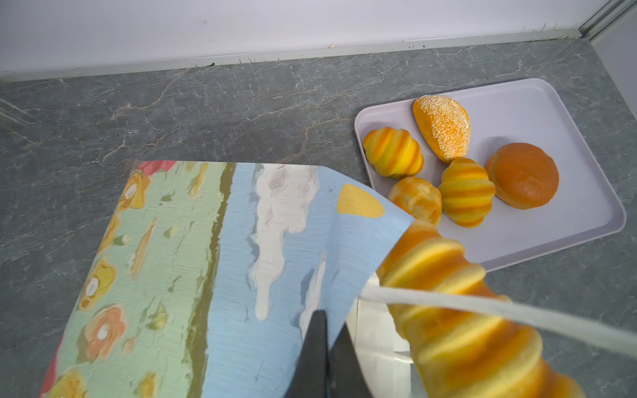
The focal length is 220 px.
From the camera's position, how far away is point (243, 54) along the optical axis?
15.67 inches

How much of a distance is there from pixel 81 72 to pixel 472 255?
66.8 cm

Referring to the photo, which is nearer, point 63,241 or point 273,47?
point 63,241

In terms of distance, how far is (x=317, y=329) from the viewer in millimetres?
81

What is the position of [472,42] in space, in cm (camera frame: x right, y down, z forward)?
(29.7, -28.5, 44.3)

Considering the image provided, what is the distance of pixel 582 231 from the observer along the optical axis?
345 millimetres

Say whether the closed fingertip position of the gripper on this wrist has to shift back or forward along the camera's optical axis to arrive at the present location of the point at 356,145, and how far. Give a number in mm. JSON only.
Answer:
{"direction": "forward", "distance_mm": 268}

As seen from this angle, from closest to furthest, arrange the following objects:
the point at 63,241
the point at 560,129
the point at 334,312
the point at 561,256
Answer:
the point at 334,312 → the point at 63,241 → the point at 561,256 → the point at 560,129

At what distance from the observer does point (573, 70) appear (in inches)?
17.34

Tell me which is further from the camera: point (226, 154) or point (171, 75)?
point (171, 75)

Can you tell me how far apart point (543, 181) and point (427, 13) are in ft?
1.08

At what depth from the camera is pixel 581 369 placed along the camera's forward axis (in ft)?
0.97

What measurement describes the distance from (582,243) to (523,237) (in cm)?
9.9

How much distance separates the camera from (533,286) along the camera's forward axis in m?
0.32

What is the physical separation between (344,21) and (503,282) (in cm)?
46.2

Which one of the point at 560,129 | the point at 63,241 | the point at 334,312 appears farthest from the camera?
the point at 560,129

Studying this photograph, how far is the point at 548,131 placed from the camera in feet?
1.28

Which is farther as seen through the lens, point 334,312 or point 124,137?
point 124,137

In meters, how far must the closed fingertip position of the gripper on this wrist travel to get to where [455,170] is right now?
0.30

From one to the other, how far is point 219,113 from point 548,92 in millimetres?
584

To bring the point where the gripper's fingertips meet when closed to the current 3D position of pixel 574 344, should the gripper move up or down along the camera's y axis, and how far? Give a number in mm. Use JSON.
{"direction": "down", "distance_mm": 137}

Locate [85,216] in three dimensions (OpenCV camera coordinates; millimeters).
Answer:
(-325, 26, 305)

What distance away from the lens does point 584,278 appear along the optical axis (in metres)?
0.33

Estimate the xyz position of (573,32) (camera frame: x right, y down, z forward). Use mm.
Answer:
(551, -337, 490)

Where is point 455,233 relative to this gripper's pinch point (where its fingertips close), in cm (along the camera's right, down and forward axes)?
(19.5, 0.1, 23.5)

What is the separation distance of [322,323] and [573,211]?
0.48m

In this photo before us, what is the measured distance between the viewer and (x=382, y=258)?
0.10 m
